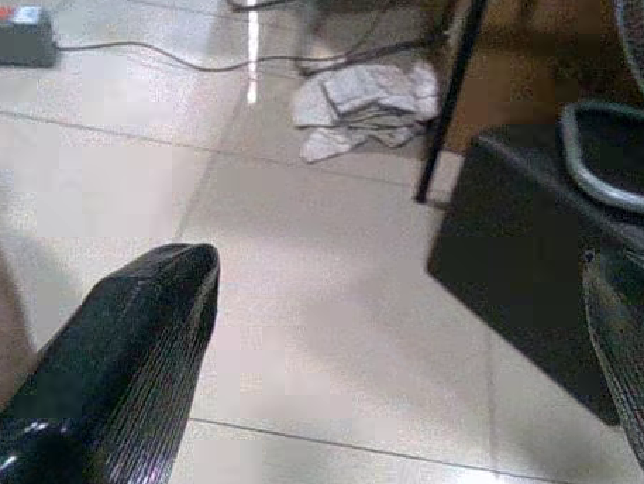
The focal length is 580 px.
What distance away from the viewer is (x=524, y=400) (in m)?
0.870

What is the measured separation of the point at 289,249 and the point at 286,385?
0.256 m

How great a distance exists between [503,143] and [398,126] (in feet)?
1.431

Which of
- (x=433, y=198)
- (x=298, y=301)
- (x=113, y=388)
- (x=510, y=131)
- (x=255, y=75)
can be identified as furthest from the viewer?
(x=255, y=75)

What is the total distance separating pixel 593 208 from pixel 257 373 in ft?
1.703

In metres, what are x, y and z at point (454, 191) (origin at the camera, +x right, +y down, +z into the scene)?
(0.202, -0.077, 0.864)

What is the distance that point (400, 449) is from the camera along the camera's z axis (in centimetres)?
80.6

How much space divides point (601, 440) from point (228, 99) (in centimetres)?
97.6

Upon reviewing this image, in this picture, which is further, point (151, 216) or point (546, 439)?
point (151, 216)

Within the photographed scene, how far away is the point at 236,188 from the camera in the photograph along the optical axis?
1.104 meters

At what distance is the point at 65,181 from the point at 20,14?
1.421 ft

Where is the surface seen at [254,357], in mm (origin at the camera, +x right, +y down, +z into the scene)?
(-100, 172, 876)

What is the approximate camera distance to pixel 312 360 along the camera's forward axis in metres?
0.881

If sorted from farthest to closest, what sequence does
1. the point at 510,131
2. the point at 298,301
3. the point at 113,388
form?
the point at 298,301 → the point at 510,131 → the point at 113,388

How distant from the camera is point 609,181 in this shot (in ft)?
2.378

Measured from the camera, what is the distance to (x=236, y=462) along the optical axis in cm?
77.4

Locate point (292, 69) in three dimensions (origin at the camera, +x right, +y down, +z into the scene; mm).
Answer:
(-71, -416, 1381)

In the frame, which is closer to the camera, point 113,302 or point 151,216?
point 113,302

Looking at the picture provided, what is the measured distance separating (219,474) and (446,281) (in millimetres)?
470

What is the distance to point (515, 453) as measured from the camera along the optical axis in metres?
0.816

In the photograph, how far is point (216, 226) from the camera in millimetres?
1036

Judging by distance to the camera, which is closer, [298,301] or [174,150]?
[298,301]

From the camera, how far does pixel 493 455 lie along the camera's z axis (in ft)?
2.662
